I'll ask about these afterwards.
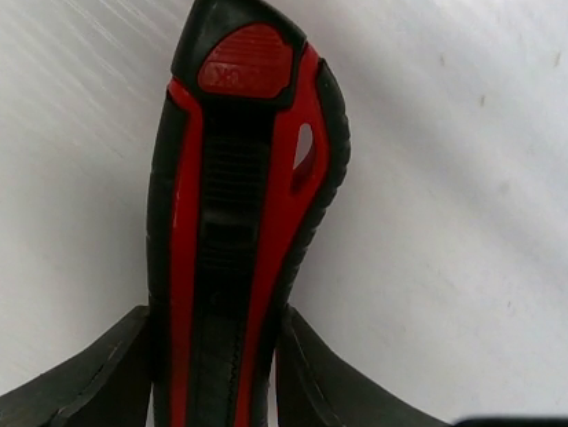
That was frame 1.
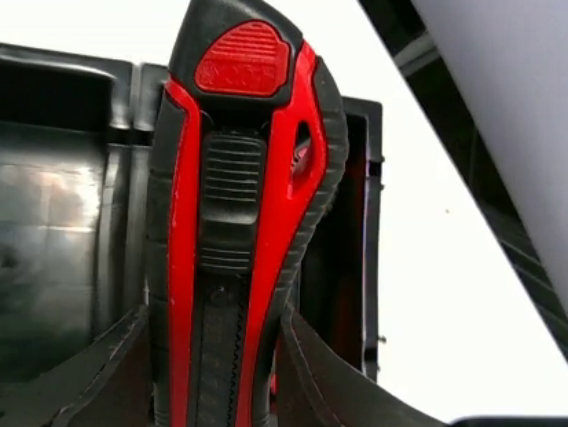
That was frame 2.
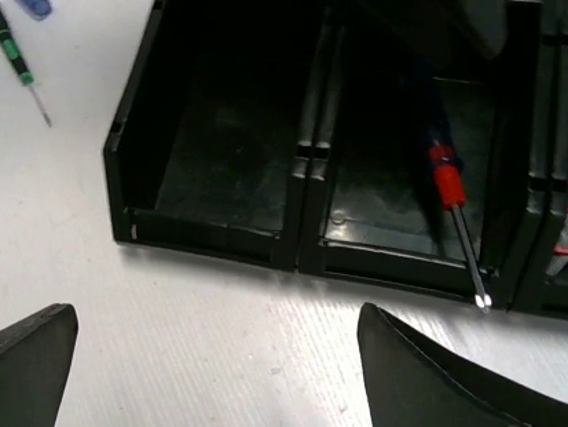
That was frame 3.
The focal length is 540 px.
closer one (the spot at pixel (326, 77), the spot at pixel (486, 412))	the spot at pixel (486, 412)
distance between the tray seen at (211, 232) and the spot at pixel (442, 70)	20.3 cm
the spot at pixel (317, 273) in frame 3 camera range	32.3 cm
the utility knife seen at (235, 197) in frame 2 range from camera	11.3 cm
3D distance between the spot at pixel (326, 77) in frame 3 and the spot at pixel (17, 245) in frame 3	24.7 cm
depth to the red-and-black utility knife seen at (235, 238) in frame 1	11.6 cm
